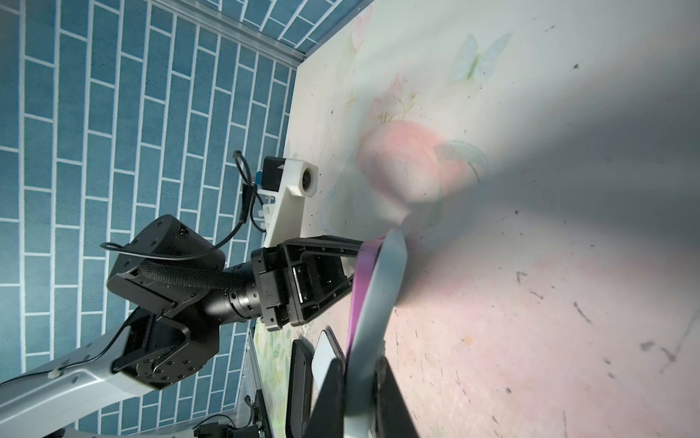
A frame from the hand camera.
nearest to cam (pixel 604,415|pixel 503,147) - Pixel 604,415
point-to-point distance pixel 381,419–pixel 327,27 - 59.0 centimetres
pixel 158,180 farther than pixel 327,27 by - 8.3 centimetres
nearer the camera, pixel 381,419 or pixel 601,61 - Pixel 381,419
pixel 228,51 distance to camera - 56.7 centimetres
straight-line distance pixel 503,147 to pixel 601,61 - 5.5 centimetres
